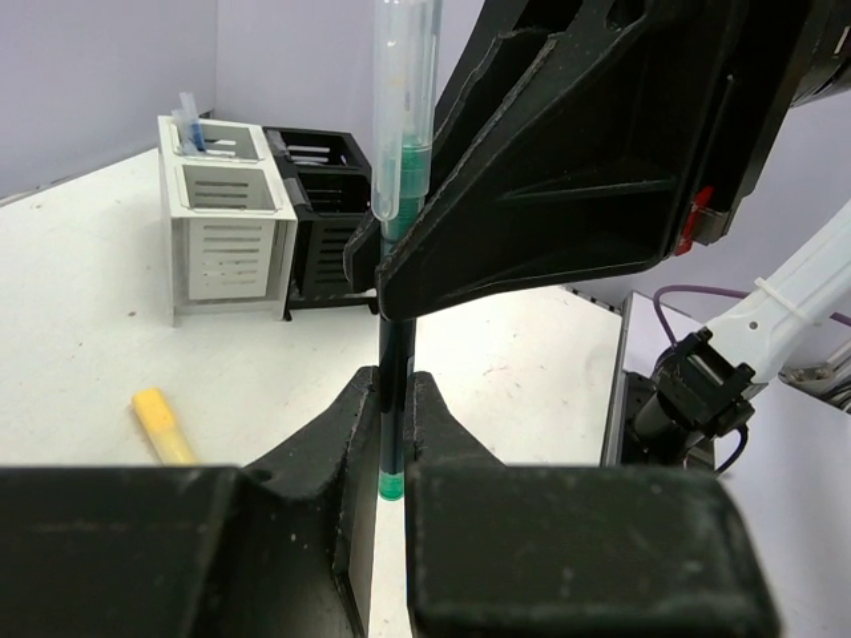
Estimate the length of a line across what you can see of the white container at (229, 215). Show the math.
Physical size ~ 20.8 cm
Edge pixels: (226, 123), (232, 310)
Size in the image = sqrt((232 - 226)**2 + (310 - 123)**2) = 187 px
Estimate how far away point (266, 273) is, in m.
0.522
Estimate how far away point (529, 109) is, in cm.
11.0
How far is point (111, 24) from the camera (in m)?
0.641
